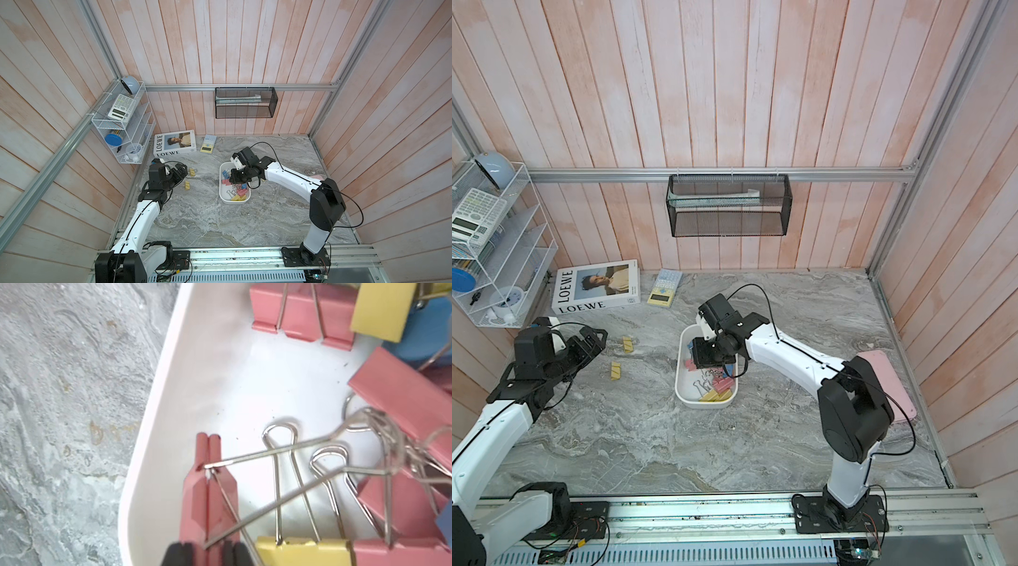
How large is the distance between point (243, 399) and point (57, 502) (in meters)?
0.181

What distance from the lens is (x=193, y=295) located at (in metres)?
0.136

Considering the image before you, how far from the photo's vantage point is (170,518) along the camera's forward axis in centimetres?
19.4

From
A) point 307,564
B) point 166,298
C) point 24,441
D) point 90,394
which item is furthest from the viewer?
point 24,441

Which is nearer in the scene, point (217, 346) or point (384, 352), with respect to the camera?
point (384, 352)

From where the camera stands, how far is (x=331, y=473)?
0.191 meters

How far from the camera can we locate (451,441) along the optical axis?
0.464ft

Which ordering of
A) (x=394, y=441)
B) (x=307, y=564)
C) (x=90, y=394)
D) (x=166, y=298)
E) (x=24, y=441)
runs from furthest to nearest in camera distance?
1. (x=24, y=441)
2. (x=90, y=394)
3. (x=166, y=298)
4. (x=307, y=564)
5. (x=394, y=441)

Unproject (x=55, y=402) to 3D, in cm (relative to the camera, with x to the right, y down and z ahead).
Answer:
(-12.9, -1.7, 27.3)

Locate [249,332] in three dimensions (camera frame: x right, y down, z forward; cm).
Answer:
(1.1, -4.6, 18.9)

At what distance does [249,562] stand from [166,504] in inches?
4.20

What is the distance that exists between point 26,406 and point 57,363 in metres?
0.049

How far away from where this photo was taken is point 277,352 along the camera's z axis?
190 mm

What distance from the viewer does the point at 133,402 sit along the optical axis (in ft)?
0.800

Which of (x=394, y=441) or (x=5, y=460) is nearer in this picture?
(x=394, y=441)

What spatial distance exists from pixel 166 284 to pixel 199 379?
0.079 meters

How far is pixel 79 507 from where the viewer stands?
11.24 inches

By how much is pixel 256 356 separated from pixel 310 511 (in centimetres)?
7.9

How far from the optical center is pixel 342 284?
163 mm

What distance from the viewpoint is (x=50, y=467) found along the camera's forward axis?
0.290 meters

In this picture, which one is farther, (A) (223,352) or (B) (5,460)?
(B) (5,460)

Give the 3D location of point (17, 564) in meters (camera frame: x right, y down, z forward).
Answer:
(-0.179, 0.107, 0.332)

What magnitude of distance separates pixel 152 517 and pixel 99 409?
0.102 metres
